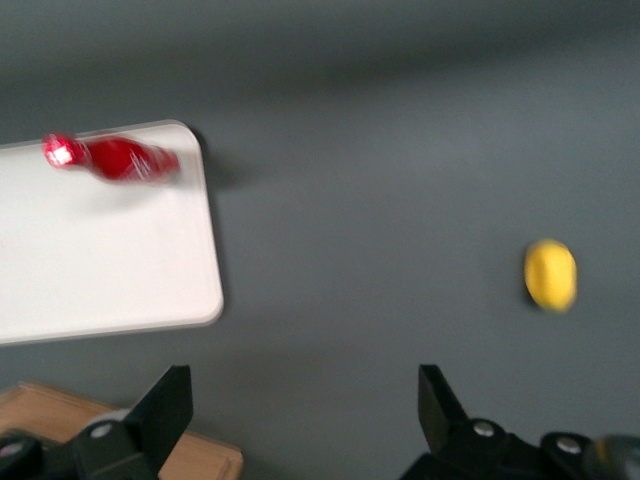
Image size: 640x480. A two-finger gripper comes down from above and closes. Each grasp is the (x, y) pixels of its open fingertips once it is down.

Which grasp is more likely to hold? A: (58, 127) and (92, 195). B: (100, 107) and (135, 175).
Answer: A

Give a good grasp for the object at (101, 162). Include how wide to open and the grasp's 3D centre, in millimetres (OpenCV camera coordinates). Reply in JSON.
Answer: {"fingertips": [[92, 184], [98, 133]], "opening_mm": 48, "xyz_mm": [-215, -77, 359]}

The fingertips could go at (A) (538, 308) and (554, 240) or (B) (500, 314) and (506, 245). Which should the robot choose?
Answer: A

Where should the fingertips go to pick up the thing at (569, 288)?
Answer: [[520, 297], [572, 250]]

